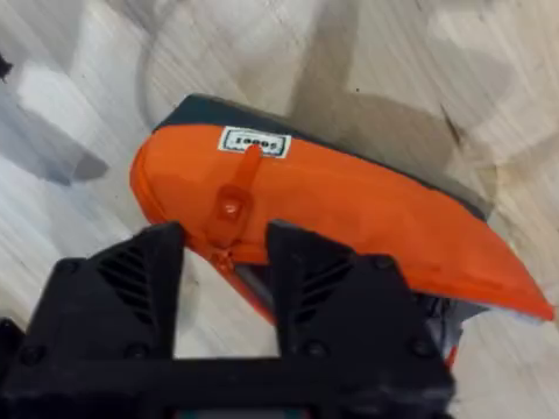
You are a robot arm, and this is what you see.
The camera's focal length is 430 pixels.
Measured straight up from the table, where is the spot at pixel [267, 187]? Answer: 68 mm
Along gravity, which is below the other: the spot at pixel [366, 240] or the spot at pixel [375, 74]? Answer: the spot at pixel [375, 74]
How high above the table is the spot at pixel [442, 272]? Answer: 99 mm
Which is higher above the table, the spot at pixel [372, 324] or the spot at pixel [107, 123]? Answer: the spot at pixel [372, 324]
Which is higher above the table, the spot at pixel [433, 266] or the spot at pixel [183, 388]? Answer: the spot at pixel [183, 388]
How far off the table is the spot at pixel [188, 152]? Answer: 51 mm
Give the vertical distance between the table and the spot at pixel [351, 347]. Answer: 191 mm
